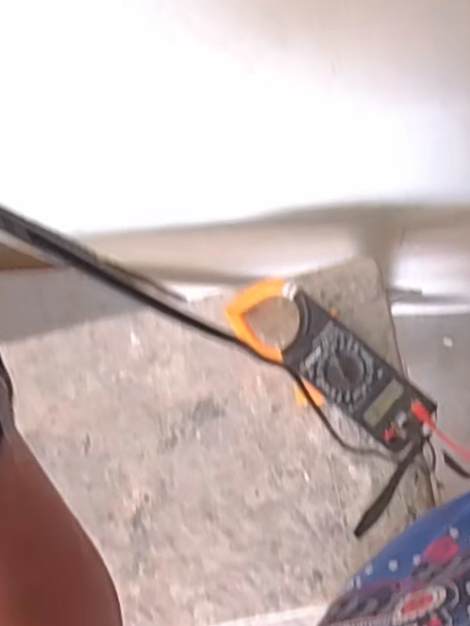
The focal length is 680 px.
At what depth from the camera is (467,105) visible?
0.49m

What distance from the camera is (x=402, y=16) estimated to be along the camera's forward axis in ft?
1.27

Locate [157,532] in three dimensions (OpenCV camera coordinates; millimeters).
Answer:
(-79, 233, 724)

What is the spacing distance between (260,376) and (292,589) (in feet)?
0.72

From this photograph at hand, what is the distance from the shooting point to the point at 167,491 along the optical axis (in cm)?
72.7

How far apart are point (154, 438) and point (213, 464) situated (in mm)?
70

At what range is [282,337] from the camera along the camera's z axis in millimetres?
706

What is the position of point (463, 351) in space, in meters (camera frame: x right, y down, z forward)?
(0.497, 0.085, 1.425)

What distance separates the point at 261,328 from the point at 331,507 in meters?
0.20

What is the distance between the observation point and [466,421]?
4.606 feet

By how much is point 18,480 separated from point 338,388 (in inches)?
18.92

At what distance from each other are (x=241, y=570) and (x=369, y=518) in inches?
5.64

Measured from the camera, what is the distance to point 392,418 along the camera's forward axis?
25.19 inches

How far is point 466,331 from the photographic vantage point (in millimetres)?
1429

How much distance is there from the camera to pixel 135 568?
0.72 meters

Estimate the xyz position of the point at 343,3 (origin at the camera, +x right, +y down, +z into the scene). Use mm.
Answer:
(60, -166, 378)

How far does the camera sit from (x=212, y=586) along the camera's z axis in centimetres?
69.7

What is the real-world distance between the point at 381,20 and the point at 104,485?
1.784 feet
